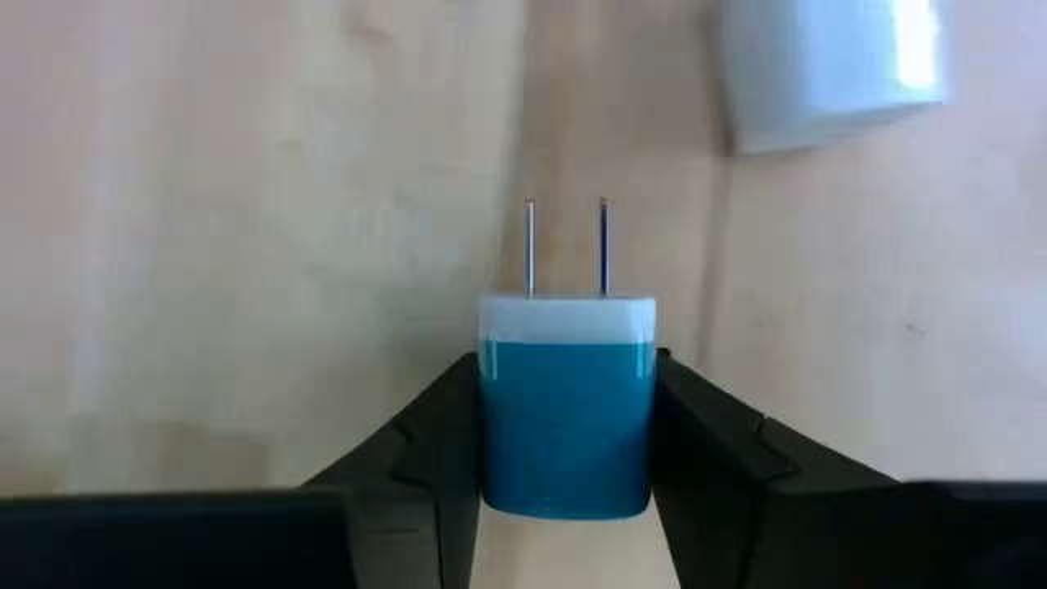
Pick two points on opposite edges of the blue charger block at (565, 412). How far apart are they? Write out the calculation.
Actual span ~ 3.8 cm
Edge pixels: (564, 517), (567, 300)
Span in pixels = sqrt((567 - 564)**2 + (517 - 300)**2) = 217 px
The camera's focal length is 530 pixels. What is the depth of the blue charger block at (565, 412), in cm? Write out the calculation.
Depth = focal length * actual span / span in pixels = 530 * 3.8 / 217 = 9.3 cm
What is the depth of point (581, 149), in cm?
11.9
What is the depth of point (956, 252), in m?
0.118
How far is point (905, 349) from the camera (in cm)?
12.0
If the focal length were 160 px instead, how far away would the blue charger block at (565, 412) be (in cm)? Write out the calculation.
Depth = focal length * actual span / span in pixels = 160 * 3.8 / 217 = 2.8 cm
